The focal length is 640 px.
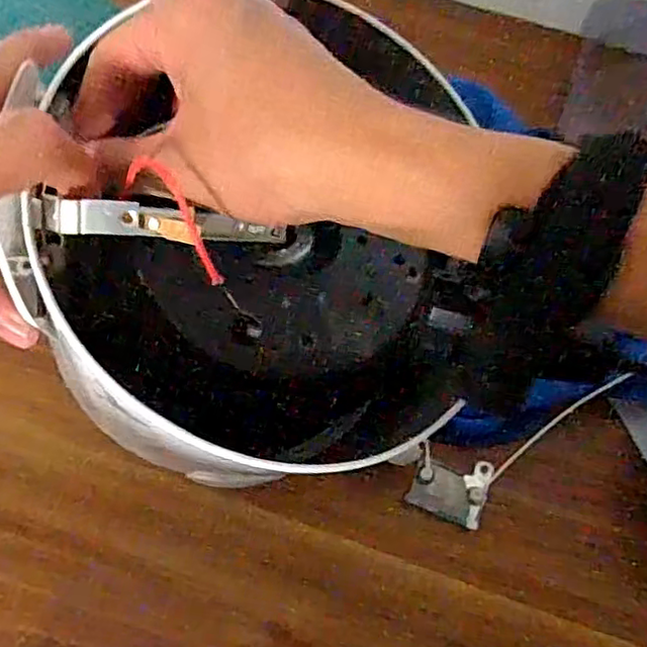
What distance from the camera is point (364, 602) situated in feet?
1.26

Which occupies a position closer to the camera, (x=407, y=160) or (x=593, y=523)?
(x=407, y=160)

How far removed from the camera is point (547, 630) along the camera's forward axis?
0.39 metres

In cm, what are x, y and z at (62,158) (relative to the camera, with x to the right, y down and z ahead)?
(-8.2, -5.2, 20.3)

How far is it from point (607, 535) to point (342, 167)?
32.0 centimetres

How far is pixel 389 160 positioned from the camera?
186mm

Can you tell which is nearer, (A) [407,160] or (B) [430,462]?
(A) [407,160]

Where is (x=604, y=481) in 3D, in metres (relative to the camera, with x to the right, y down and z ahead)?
(0.177, 0.100, 0.405)

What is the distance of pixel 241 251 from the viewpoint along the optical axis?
0.951 ft

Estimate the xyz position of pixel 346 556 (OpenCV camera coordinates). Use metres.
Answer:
(0.014, 0.142, 0.391)

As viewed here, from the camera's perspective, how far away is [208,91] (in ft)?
0.68

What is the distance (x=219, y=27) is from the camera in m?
0.21

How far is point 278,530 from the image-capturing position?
395 mm

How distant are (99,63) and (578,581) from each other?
0.38m

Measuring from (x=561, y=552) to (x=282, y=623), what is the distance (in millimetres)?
178

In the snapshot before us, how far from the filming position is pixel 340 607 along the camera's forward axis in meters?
0.38

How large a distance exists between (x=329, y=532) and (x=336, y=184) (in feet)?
0.85

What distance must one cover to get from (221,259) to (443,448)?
204mm

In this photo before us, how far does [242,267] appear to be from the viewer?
29.2 centimetres

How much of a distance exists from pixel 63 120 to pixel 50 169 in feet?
0.18

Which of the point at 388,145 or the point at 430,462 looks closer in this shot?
the point at 388,145
